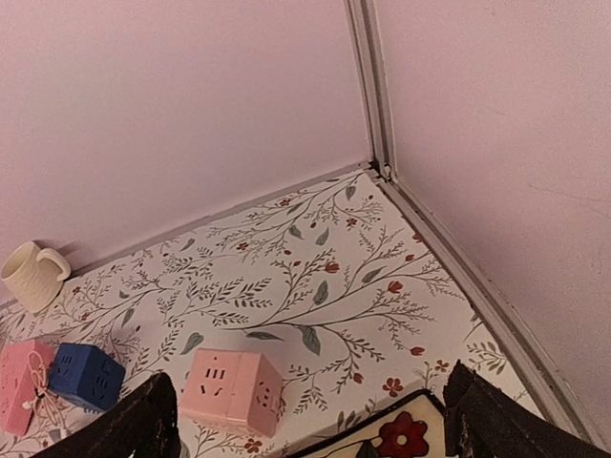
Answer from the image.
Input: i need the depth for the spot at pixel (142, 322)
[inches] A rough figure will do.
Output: Close to 14in.
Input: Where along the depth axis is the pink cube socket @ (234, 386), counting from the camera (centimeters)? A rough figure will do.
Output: It's roughly 21cm from the lens.
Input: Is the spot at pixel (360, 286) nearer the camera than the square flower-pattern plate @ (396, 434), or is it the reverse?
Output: The square flower-pattern plate @ (396, 434) is closer to the camera.
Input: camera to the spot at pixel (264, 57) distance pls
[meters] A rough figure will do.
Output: Somewhere near 0.39m.
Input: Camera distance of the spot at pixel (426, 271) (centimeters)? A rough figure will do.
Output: Close to 32cm.
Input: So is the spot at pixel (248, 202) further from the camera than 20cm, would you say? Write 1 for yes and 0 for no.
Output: 1
